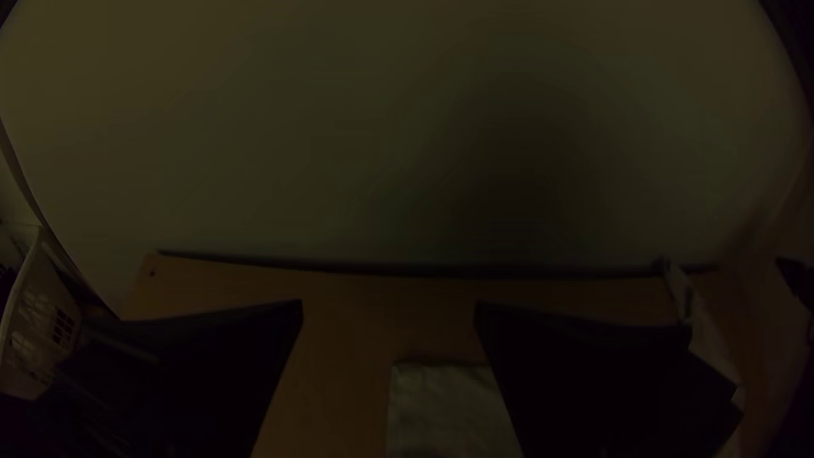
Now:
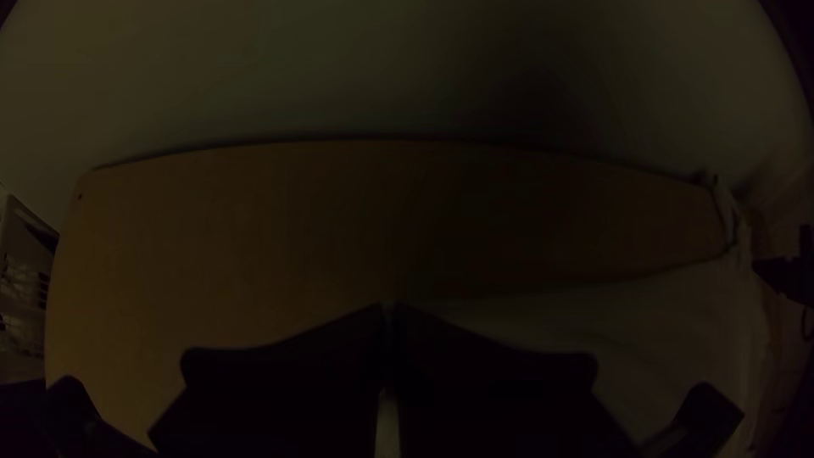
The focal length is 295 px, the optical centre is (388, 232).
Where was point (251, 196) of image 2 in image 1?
[321, 309]
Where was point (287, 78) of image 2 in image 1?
[345, 231]
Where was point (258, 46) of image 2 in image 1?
[329, 209]
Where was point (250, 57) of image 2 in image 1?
[323, 214]
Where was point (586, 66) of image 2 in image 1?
[541, 219]
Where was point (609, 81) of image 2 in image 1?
[559, 224]
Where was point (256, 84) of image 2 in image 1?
[323, 231]
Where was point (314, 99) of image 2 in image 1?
[360, 246]
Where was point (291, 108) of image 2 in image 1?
[344, 250]
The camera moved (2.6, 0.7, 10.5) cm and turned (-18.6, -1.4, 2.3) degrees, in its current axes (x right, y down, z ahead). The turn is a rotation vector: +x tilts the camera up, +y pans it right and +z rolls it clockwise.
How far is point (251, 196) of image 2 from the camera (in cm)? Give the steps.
Same point in image 1: (321, 309)
Lens distortion: too large to triangulate
Depth ≈ 15.3 cm
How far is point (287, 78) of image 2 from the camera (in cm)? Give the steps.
Same point in image 1: (345, 231)
Lens distortion: too large to triangulate
Depth ≈ 15.2 cm
